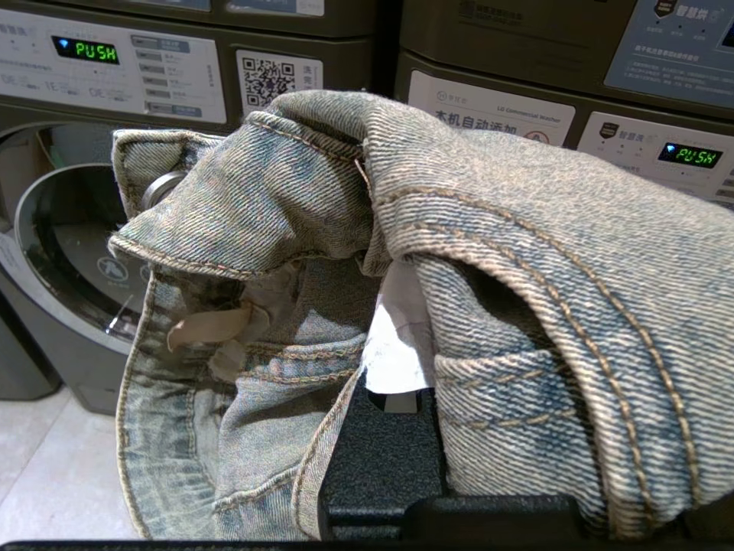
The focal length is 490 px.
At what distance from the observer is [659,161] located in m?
0.563

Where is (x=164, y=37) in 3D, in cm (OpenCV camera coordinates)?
(-22.4, -26.3, 57.1)

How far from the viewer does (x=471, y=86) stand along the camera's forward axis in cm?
54.8

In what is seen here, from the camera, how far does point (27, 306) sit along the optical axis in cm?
98.4

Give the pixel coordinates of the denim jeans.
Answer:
(533,291)

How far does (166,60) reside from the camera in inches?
23.25

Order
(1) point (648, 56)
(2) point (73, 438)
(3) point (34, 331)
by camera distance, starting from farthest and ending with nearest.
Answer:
(2) point (73, 438), (3) point (34, 331), (1) point (648, 56)

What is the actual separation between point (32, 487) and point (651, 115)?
1.397m

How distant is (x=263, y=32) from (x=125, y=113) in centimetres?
21.5

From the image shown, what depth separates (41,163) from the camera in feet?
2.409

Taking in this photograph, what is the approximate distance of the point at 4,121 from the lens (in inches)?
26.68

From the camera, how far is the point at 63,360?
1.114 meters

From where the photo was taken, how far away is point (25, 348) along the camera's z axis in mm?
1184

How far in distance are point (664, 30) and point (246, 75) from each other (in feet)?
1.487

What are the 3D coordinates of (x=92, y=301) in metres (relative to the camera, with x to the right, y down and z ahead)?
(-0.507, 0.047, 0.966)

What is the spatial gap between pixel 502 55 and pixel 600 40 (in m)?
0.098

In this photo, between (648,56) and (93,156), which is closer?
(648,56)

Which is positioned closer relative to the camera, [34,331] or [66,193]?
[66,193]
